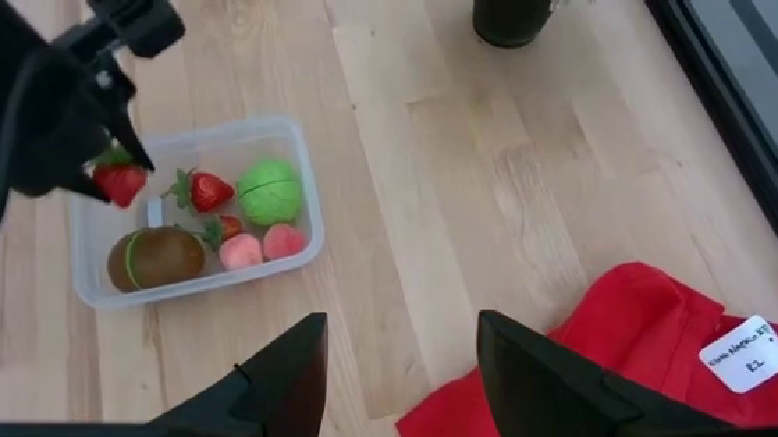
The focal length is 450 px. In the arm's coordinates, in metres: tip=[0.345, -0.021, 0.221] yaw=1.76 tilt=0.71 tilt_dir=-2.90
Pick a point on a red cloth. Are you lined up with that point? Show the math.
Red cloth: pixel (635, 363)
Spot straight below the gripper: (388, 388)
Error right in the image ≈ 0.162 m
Error up in the image ≈ 0.014 m
Image right, in the arm's axes = (cos(yaw), sin(yaw)) = (cos(1.76), sin(1.76)) = (-0.188, 0.982)
Image up, in the arm's axes = (-sin(yaw), cos(yaw)) = (-0.982, -0.188)
Move = error right × image right + error up × image up = 0.162 × (-0.188, 0.982) + 0.014 × (-0.982, -0.188) = (-0.044, 0.156) m
New position = tip + move = (0.345, -0.021) + (-0.044, 0.156) = (0.301, 0.135) m
Length of the move = √((-0.044)² + 0.156²) = 0.162 m
Lined up (within 0.02 m)? 0.162 ≥ 0.02, so no
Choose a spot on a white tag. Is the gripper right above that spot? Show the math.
White tag: pixel (750, 345)
Spot straight below the gripper: (388, 388)
Error right in the image ≈ 0.256 m
Error up in the image ≈ 0.028 m
Image right, in the arm's axes = (cos(yaw), sin(yaw)) = (cos(1.76), sin(1.76)) = (-0.188, 0.982)
Image up, in the arm's axes = (-sin(yaw), cos(yaw)) = (-0.982, -0.188)
Move = error right × image right + error up × image up = 0.256 × (-0.188, 0.982) + 0.028 × (-0.982, -0.188) = (-0.076, 0.246) m
New position = tip + move = (0.345, -0.021) + (-0.076, 0.246) = (0.269, 0.225) m
Length of the move = √((-0.076)² + 0.246²) = 0.257 m
Lined up (within 0.02 m)? 0.257 ≥ 0.02, so no
